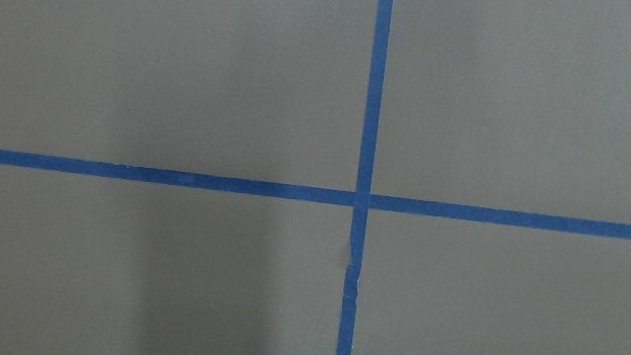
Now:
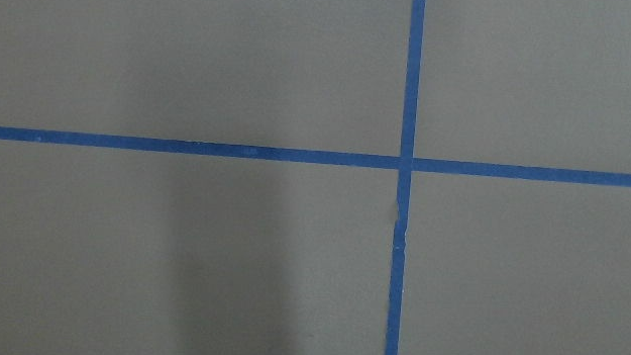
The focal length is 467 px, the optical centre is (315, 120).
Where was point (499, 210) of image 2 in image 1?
[465, 258]
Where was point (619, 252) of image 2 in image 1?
[598, 310]
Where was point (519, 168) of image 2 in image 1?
[489, 211]
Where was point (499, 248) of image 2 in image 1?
[463, 301]
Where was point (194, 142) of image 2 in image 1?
[122, 165]
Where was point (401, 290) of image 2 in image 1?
[350, 345]
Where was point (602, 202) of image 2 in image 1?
[581, 254]
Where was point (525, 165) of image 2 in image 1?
[496, 208]
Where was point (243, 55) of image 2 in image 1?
[183, 69]
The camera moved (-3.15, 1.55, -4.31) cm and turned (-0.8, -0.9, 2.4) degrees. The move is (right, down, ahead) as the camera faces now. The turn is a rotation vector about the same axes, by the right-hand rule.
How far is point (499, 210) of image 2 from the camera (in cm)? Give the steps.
Match in image 1: (465, 258)
Lens distortion: small
With the camera's turn undone = (465, 258) rotated by (0.8, 0.9, -2.4) degrees = (478, 245)
Shift in y = 245 - 210 = 35 px
Pixels from centre = 245 - 120 = 125 px
Depth = (focal length * move down - pixels from centre * move ahead) / shift = (467 * 1.55 - 125 * (-4.31)) / 35 = (723.85 - (-538.75)) / 35 = 1262.6 / 35 = 36.1 cm
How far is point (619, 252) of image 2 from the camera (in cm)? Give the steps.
Match in image 1: (598, 310)
Lens distortion: small
With the camera's turn undone = (598, 310) rotated by (0.8, 0.9, -2.4) degrees = (614, 292)
Shift in y = 292 - 252 = 40 px
Pixels from centre = 292 - 120 = 172 px
Depth = (focal length * move down - pixels from centre * move ahead) / shift = (467 * 1.55 - 172 * (-4.31)) / 40 = (723.85 - (-741.32)) / 40 = 1465.17 / 40 = 36.6 cm
